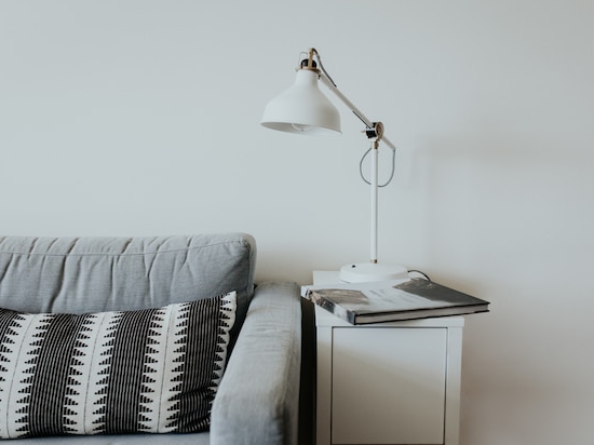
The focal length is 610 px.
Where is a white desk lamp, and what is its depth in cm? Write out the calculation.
Pixel: (327, 121)
Edges: (301, 61), (390, 279)
Size in pixels = √((390 − 301)² + (279 − 61)²) = 235 px
Real size ≈ 40.5 cm
Depth = focal length × real size ÷ size in pixels = 610 × 40.5 ÷ 235 = 105.1 cm
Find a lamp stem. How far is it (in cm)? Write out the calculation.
Pixel: (374, 202)
Edges: (374, 263), (375, 139)
Size in pixels = √((375 − 374)² + (263 − 139)²) = 124 px
Real size ≈ 25.0 cm
Depth = focal length × real size ÷ size in pixels = 610 × 25.0 ÷ 124 = 123.0 cm
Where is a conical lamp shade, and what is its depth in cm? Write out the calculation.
Pixel: (302, 108)
Edges: (265, 107), (337, 110)
Size in pixels = √((337 − 265)² + (110 − 107)²) = 72 px
Real size ≈ 12.3 cm
Depth = focal length × real size ÷ size in pixels = 610 × 12.3 ÷ 72 = 104.2 cm
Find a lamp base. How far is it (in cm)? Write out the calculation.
Pixel: (373, 272)
Edges: (340, 272), (407, 271)
Size in pixels = √((407 − 340)² + (272 − 271)²) = 67 px
Real size ≈ 13.3 cm
Depth = focal length × real size ÷ size in pixels = 610 × 13.3 ÷ 67 = 121.1 cm
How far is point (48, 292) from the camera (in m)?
1.149
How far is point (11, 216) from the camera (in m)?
1.380
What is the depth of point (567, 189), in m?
1.373
